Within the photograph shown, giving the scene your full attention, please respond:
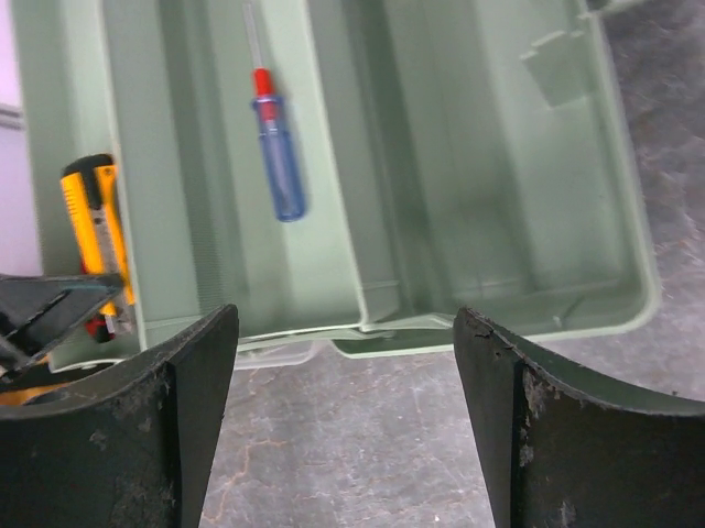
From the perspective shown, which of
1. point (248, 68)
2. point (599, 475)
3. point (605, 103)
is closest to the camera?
point (599, 475)

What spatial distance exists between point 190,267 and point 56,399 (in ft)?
0.779

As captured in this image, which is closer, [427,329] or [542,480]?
[542,480]

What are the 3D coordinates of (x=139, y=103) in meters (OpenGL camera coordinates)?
(-0.146, 0.112, -0.295)

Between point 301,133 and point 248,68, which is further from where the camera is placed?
point 248,68

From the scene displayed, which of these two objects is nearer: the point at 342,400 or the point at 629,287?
the point at 629,287

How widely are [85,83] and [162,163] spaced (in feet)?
0.597

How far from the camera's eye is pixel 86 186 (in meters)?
0.326

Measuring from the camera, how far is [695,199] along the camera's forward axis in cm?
28.6

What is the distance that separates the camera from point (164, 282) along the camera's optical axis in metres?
0.284

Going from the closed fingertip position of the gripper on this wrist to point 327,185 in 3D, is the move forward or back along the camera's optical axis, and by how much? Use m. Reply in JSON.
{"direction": "forward", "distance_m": 0.159}

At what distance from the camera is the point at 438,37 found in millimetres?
389

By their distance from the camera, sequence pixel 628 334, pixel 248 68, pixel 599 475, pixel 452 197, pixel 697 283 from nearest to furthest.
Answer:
1. pixel 599 475
2. pixel 697 283
3. pixel 628 334
4. pixel 248 68
5. pixel 452 197

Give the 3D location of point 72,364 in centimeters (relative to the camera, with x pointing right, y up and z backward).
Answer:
(-23.3, -8.3, -35.8)

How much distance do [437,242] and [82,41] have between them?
382 millimetres

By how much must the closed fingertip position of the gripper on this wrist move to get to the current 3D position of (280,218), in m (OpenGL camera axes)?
(-0.050, 0.053, -0.171)

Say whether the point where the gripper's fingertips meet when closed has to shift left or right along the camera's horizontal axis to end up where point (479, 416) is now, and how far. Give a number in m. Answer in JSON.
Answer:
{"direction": "right", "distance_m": 0.039}

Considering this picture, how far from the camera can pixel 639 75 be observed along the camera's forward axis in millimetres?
303

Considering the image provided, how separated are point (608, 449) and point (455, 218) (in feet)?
1.092

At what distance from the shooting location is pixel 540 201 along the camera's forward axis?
343mm

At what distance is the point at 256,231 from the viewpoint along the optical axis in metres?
0.354

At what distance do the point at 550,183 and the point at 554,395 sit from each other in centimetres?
30.0

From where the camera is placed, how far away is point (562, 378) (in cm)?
8.4

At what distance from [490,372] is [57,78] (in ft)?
1.573

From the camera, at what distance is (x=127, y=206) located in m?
0.274

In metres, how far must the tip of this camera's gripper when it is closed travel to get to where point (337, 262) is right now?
0.158

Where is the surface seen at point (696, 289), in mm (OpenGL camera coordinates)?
(232, -16, -287)
